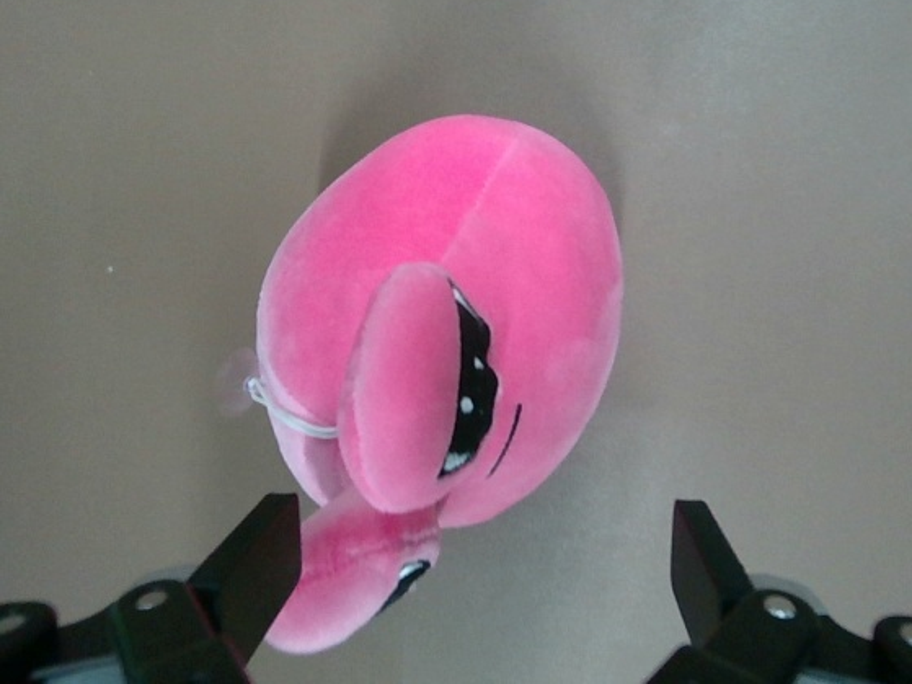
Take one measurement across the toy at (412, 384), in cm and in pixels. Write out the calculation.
True span ≈ 14.4 cm
Edges: (290, 229), (508, 506)
Span in pixels = sqrt((508 - 290)^2 + (506 - 229)^2) = 352 px
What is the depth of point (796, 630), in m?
0.099
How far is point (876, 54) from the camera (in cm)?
28.4
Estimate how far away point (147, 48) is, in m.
0.336
